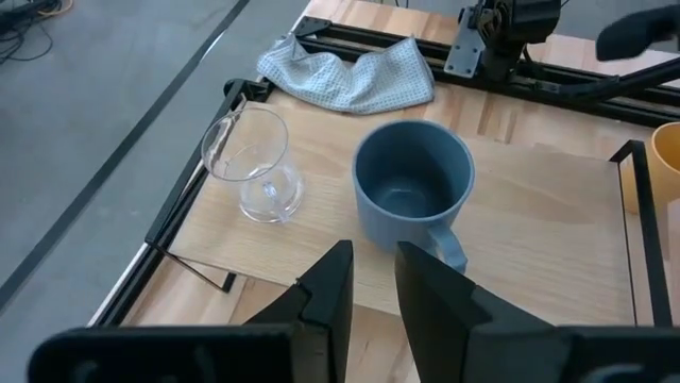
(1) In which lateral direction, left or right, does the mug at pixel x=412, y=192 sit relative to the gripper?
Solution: I'd say right.
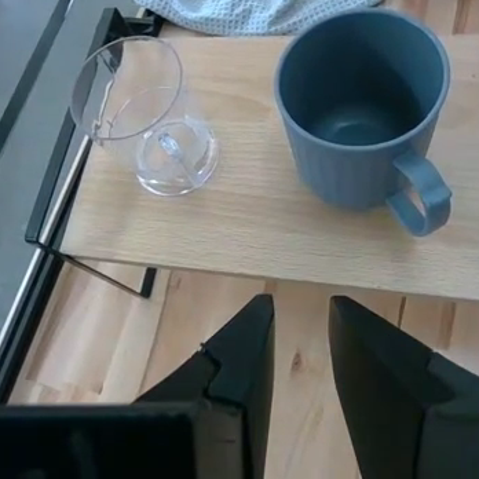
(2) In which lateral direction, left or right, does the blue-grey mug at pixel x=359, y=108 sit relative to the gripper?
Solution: I'd say right.
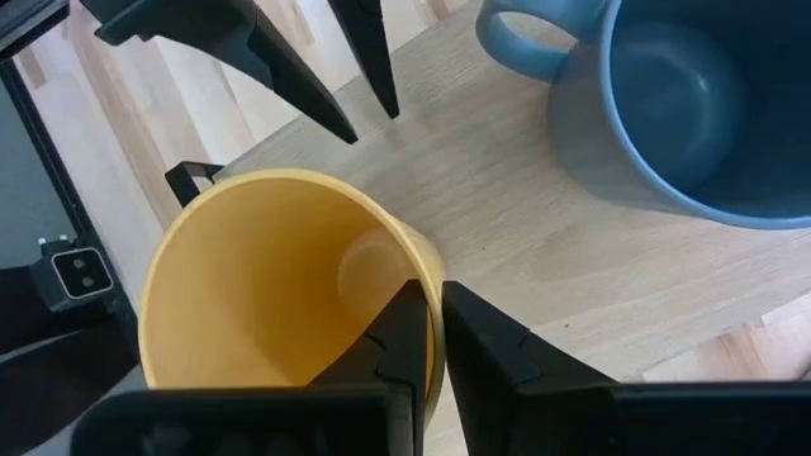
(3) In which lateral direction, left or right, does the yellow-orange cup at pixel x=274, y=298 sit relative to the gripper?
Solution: I'd say left.
